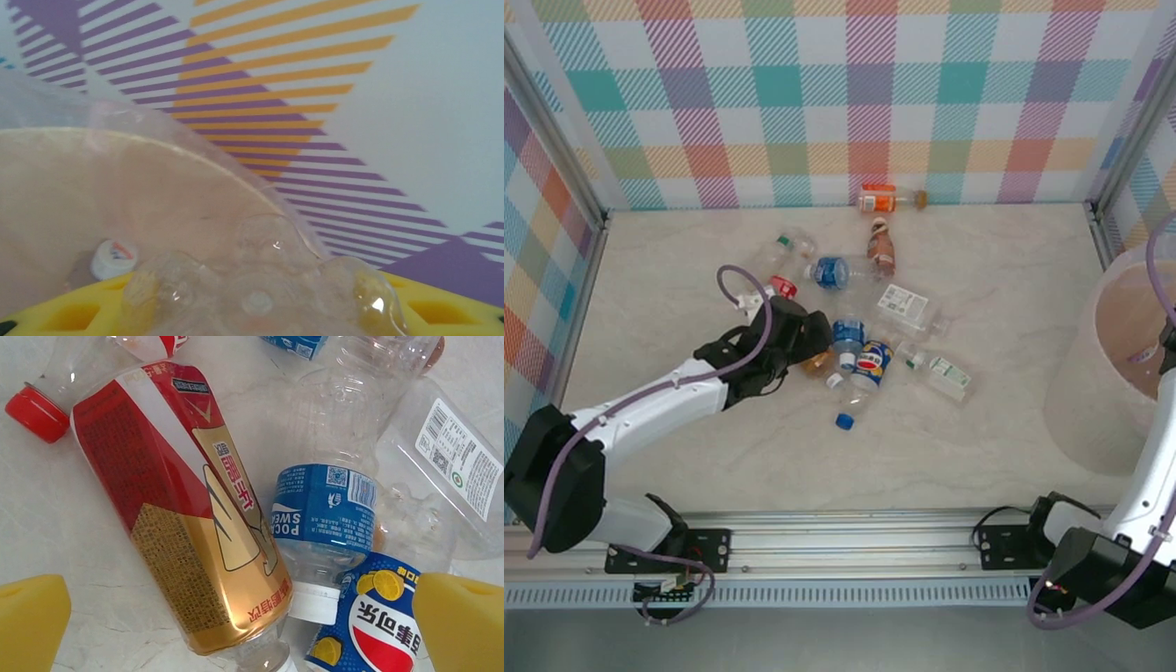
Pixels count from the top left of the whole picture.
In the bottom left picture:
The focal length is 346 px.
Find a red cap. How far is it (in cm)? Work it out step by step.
Pixel: (36, 413)
Edges: (29, 429), (49, 400)
Size in pixels = sqrt((49 - 29)^2 + (429 - 400)^2) = 35 px
Actual size ≈ 1.8 cm
Depth = focal length * actual size / size in pixels = 346 * 1.8 / 35 = 17.8 cm
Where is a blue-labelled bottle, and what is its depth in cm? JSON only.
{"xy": [326, 514], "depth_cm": 19.4}
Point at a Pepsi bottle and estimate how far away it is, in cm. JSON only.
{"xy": [375, 618], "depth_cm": 19.4}
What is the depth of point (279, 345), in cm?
26.8
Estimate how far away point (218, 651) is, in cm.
16.0
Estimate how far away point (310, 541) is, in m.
0.193
